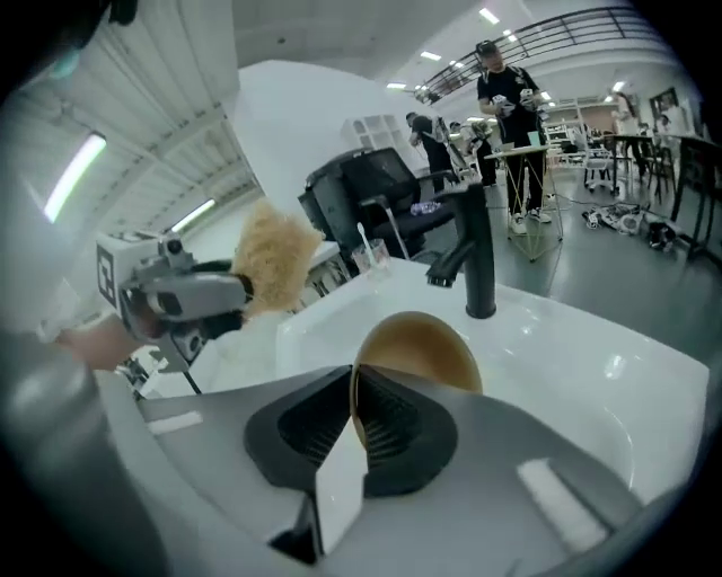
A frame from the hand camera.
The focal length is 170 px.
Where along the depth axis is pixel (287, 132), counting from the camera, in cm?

184.2 centimetres.

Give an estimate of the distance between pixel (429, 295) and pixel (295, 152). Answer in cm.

Around 268.8 centimetres, point to point.

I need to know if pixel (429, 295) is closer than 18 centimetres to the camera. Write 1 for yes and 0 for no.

0

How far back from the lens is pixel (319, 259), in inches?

Maybe 40.5 inches.

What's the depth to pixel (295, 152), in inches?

It's roughly 77.9 inches from the lens.

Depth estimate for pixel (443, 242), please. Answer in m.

That's 1.603 metres.

